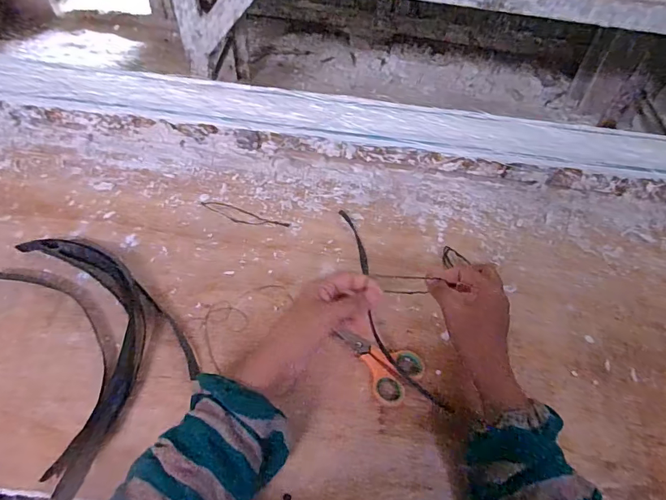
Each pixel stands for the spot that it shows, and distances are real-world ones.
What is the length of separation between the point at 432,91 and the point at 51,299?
2239mm

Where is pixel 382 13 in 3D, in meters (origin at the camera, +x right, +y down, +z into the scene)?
(0.248, -1.185, 2.134)

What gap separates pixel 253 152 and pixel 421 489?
0.502 meters

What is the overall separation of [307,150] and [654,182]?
1.705ft

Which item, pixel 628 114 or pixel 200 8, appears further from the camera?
pixel 628 114

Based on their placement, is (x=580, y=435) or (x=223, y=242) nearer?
(x=580, y=435)

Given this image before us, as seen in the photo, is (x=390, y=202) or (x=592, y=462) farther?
(x=390, y=202)

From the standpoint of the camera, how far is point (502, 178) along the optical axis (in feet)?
2.170

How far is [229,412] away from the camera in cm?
36.2

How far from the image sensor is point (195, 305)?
49.6cm

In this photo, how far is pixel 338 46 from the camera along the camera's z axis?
7.264ft

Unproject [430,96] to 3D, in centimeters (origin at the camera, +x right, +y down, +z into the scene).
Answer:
(53.5, -84.2, 233.0)

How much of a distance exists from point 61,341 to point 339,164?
16.95 inches

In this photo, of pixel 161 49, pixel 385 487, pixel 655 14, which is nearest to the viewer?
pixel 385 487

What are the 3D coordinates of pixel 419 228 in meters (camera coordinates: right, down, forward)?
(0.120, -0.030, 0.593)

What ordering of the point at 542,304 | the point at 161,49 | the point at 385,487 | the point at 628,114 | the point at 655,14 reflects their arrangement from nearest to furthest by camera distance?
the point at 385,487 → the point at 542,304 → the point at 655,14 → the point at 628,114 → the point at 161,49

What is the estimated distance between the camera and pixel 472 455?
1.298ft

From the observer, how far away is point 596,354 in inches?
19.52

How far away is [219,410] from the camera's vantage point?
14.25 inches

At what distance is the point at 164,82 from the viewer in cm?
64.6

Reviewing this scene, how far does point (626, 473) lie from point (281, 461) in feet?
1.115

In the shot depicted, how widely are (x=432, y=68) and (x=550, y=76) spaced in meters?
0.604

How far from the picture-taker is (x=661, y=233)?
0.619 meters
